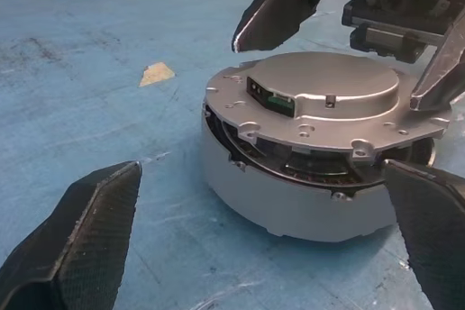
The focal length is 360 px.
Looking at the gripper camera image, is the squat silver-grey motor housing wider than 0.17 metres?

No.

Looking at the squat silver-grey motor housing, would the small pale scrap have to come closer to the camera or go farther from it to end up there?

closer

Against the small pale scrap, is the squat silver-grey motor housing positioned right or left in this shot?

right

